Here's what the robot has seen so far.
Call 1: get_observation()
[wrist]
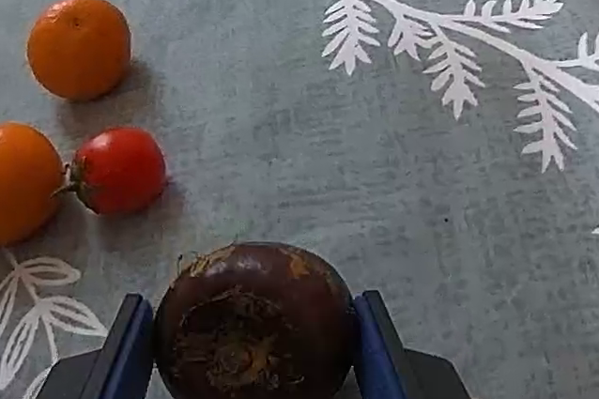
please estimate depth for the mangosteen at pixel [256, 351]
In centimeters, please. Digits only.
10.7
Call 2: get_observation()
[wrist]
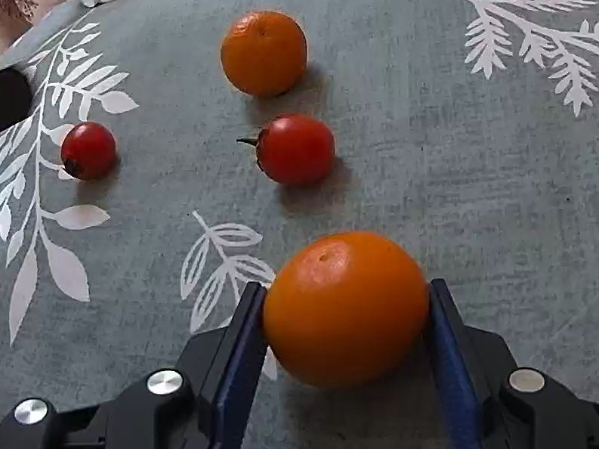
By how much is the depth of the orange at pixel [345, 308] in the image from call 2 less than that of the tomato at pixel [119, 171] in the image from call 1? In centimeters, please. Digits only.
6.3
